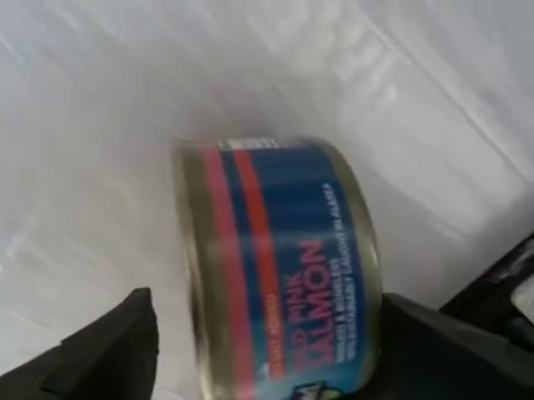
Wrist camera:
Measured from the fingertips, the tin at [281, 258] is 23 millimetres away.
